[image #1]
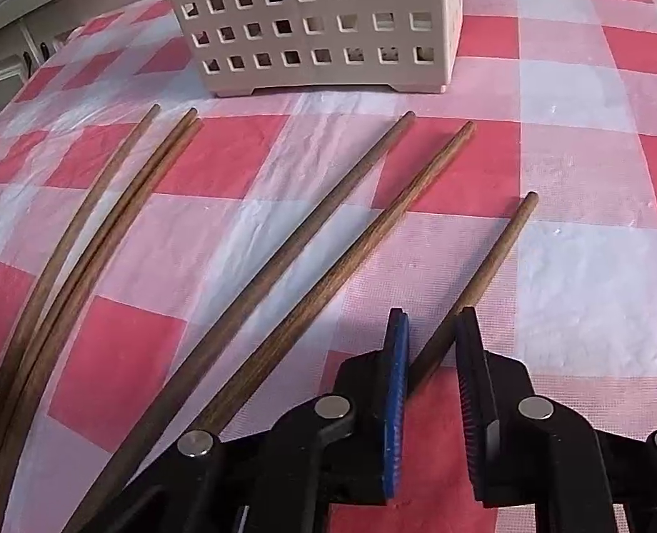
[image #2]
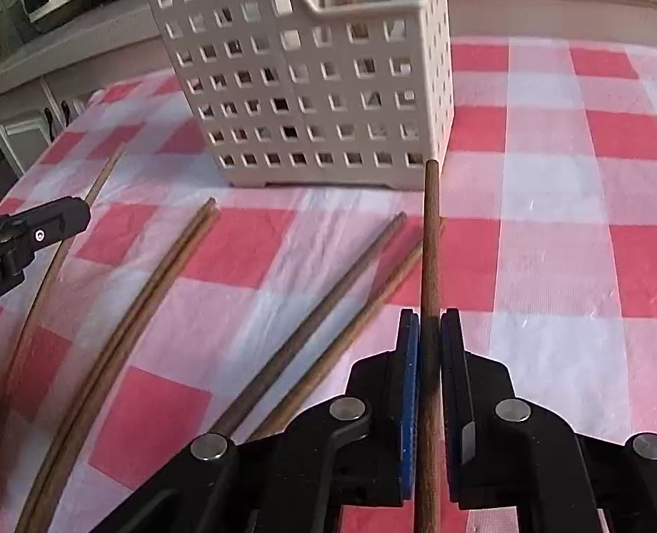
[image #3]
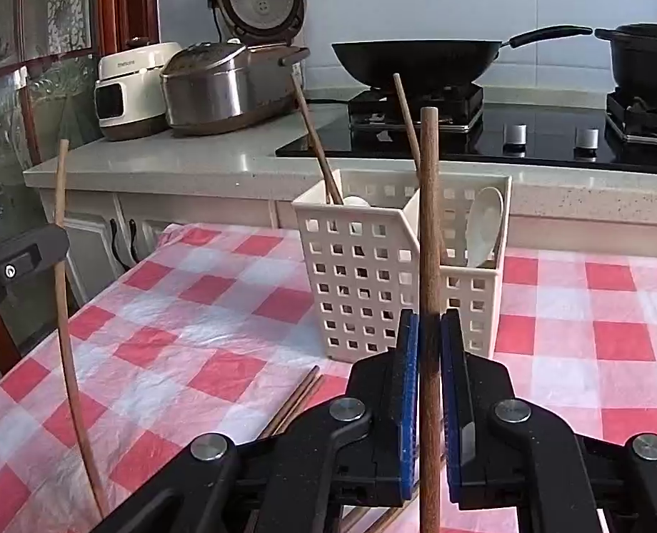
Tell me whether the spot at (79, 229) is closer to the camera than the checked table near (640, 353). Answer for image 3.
no
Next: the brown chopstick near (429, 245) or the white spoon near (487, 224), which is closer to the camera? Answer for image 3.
the brown chopstick
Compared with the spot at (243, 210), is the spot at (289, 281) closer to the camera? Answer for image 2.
yes
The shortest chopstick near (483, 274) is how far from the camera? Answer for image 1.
13.7 cm
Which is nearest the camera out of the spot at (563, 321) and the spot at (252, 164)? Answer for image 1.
the spot at (563, 321)
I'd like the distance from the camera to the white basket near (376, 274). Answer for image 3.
31.7 cm
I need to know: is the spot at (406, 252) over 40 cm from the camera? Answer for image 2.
no
